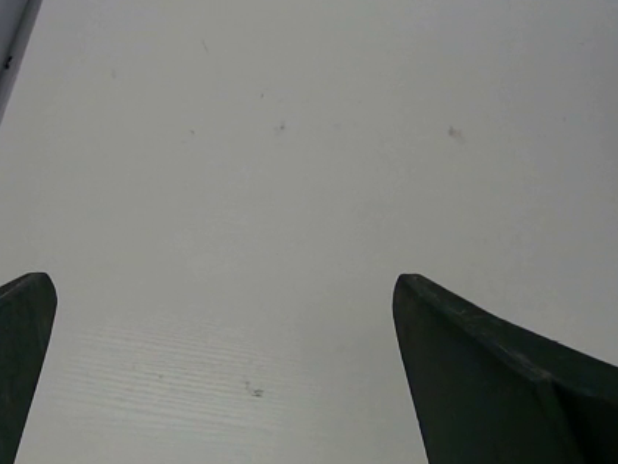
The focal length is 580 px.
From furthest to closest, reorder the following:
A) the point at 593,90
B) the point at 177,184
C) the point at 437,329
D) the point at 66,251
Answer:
the point at 593,90, the point at 177,184, the point at 66,251, the point at 437,329

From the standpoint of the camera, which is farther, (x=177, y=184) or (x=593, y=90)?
(x=593, y=90)

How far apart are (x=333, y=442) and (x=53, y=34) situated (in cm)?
50.7

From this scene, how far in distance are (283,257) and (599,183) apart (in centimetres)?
35.9

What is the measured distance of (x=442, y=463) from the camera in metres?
0.120

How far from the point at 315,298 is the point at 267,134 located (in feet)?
0.591

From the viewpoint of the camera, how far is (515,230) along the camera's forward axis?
23.90 inches

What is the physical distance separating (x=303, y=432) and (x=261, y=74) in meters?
0.371

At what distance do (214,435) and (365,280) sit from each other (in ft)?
0.644

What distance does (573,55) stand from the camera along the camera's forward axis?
721 millimetres

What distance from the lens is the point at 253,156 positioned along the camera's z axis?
23.01 inches

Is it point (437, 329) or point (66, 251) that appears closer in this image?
point (437, 329)

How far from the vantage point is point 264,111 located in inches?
23.98

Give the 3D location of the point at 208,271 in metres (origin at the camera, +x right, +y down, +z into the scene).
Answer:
(-0.094, 0.037, 0.528)

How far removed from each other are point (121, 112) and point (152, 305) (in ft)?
0.688

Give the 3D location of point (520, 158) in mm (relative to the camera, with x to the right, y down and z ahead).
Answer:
(226, -80, 644)

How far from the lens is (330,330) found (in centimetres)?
52.8

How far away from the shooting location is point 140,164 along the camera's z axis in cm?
55.8

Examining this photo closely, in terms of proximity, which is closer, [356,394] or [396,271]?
[356,394]

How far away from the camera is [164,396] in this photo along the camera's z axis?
0.478 meters

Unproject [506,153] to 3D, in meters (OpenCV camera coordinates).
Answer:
(0.212, -0.085, 0.643)

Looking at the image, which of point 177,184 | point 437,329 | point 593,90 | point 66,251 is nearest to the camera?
point 437,329

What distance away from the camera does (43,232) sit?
1.682 feet
